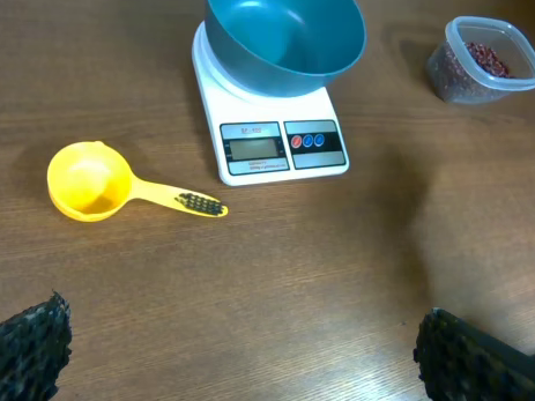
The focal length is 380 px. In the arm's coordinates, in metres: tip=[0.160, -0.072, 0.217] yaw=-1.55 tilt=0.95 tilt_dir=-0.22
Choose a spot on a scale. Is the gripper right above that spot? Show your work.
Scale: pixel (276, 134)
Where the gripper would land: (152, 358)
Gap right in the picture: about 0.101 m
Gap up in the picture: about 0.218 m
Picture right, in the arm's axes = (cos(yaw), sin(yaw)) = (cos(-1.55), sin(-1.55)) = (0.021, -1.000)
Picture up, in the arm's axes = (-sin(yaw), cos(yaw)) = (1.000, 0.021)
Move = gap right * picture right + gap up * picture up = 0.101 * (0.021, -1.000) + 0.218 * (1.000, 0.021) = (0.220, -0.096) m
New position = tip + move = (0.160, -0.072) + (0.220, -0.096) = (0.380, -0.168) m
Length of the move = sqrt(0.220^2 + (-0.096)^2) = 0.240 m
Lined up (within 0.02 m)? 0.240 >= 0.02, so no
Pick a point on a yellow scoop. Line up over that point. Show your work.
Yellow scoop: pixel (94, 183)
Where the gripper would land: (152, 358)
Gap right in the picture: about -0.066 m
Gap up in the picture: about 0.138 m
Picture right, in the arm's axes = (cos(yaw), sin(yaw)) = (cos(-1.55), sin(-1.55)) = (0.021, -1.000)
Picture up, in the arm's axes = (-sin(yaw), cos(yaw)) = (1.000, 0.021)
Move = gap right * picture right + gap up * picture up = -0.066 * (0.021, -1.000) + 0.138 * (1.000, 0.021) = (0.137, 0.069) m
New position = tip + move = (0.160, -0.072) + (0.137, 0.069) = (0.297, -0.003) m
Length of the move = sqrt(0.137^2 + 0.069^2) = 0.153 m
Lined up before moving (within 0.02 m)? 0.153 >= 0.02, so no
